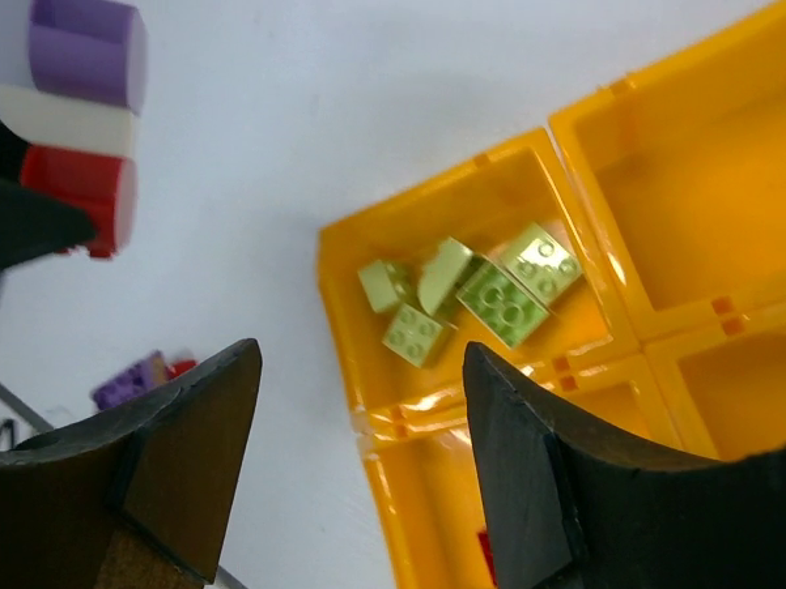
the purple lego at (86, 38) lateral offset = Left 3.8 inches.
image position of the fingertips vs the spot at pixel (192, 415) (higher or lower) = Higher.
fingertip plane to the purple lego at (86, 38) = 3.9 inches.
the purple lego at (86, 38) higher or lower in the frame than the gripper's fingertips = Higher.
